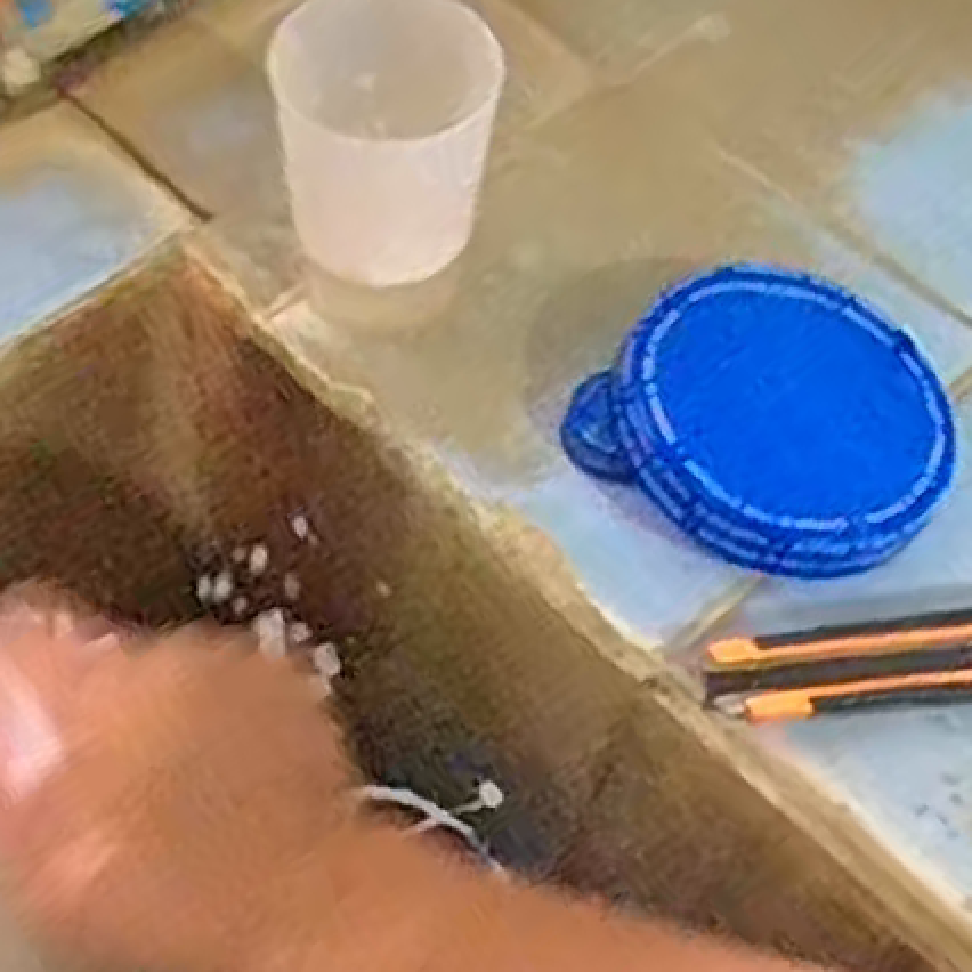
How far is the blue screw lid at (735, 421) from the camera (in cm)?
50.4
